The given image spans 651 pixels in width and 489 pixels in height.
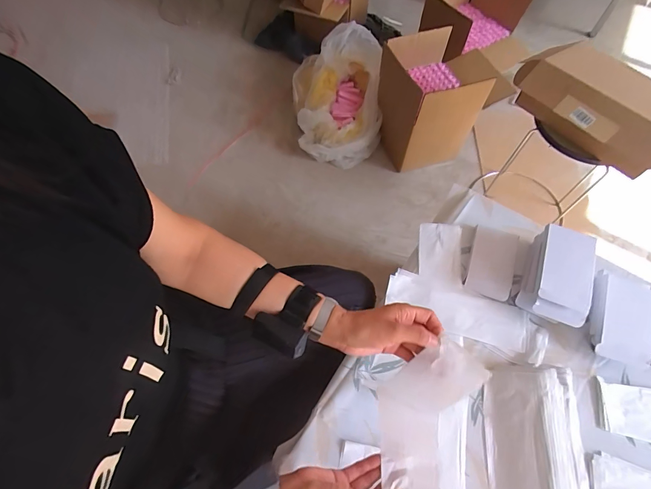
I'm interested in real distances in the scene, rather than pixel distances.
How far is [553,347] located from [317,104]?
3.592ft

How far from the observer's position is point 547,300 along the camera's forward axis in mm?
611

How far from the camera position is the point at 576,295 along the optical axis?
1.946 feet

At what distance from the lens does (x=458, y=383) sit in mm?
449

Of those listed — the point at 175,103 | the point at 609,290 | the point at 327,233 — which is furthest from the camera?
the point at 175,103

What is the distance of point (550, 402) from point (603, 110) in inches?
26.84

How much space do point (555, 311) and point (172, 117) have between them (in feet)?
5.702

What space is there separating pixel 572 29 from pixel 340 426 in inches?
92.95

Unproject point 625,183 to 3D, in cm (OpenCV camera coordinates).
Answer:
(177.7, -36.0, 206.0)

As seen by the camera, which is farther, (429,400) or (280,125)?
(280,125)

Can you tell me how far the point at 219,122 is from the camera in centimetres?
164.2

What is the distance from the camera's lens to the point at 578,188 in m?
1.332

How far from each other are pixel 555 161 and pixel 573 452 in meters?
1.107

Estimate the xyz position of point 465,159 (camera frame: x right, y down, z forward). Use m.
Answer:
(0.566, -0.344, 1.408)

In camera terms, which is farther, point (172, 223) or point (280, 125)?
point (280, 125)

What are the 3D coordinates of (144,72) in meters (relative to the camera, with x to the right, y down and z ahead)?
(-0.919, -0.873, 1.766)

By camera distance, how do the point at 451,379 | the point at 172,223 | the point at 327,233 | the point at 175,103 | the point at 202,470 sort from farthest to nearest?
the point at 175,103, the point at 327,233, the point at 202,470, the point at 451,379, the point at 172,223

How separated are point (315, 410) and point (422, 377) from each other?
0.217 meters

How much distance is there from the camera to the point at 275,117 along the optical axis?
150.4 centimetres

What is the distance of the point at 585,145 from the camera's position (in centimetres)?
86.4

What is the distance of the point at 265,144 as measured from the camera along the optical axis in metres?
1.511

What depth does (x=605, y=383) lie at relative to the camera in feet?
2.013

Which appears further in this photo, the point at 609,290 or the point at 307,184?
the point at 307,184
